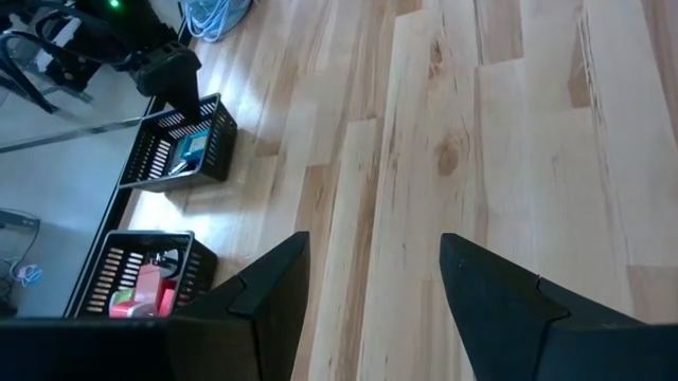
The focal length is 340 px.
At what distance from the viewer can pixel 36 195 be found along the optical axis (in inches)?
106.34

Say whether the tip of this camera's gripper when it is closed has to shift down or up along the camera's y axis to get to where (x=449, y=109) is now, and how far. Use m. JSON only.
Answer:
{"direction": "up", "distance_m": 0.100}

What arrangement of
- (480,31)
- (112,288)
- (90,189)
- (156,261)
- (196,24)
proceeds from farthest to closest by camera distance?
(90,189), (196,24), (112,288), (156,261), (480,31)

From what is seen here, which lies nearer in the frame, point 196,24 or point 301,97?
point 301,97

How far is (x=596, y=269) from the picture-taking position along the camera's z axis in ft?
0.754

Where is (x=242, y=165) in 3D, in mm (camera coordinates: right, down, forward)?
(-126, -35, 436)

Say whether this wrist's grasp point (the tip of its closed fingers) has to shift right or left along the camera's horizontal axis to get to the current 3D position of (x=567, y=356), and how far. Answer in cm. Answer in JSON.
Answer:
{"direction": "right", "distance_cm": 2.5}

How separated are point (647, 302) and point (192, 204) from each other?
459mm

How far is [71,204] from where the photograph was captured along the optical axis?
7.875ft

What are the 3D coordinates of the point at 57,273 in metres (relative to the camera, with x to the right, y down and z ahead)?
(-1.781, 0.507, 2.132)

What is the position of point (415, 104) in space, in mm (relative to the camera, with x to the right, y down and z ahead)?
(77, -91, 351)

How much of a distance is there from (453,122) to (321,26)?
25.8cm

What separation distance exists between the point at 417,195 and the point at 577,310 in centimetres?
25.3

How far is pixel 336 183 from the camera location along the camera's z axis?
14.06 inches

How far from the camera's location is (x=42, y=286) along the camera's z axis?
2.147m

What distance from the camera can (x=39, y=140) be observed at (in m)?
3.117

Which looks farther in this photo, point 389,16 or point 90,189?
point 90,189

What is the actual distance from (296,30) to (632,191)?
44.4 cm

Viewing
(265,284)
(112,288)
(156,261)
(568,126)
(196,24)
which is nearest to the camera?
(265,284)

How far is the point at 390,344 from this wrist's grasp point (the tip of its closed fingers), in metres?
0.194

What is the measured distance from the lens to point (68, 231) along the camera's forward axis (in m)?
2.275

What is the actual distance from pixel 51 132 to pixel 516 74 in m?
3.909

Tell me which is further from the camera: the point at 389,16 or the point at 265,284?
the point at 389,16

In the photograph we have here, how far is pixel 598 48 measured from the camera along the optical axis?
28.8 cm

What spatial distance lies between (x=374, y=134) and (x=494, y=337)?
30.1 cm

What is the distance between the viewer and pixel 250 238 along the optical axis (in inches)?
15.05

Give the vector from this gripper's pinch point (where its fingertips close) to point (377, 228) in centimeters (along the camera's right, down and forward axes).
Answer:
(2.4, 1.3, 20.7)
